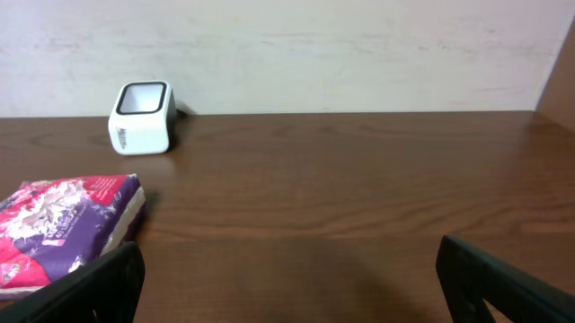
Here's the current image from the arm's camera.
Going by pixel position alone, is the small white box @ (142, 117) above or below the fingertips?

The small white box @ (142, 117) appears above the fingertips in the picture.

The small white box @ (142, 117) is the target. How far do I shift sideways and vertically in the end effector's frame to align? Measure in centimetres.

It's 22.2cm to the left and 5.4cm down.

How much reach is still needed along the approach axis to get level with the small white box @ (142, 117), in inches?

The small white box @ (142, 117): 14.3in.

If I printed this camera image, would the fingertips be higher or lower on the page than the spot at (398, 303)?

In the camera image, the fingertips appear higher than the spot at (398, 303).

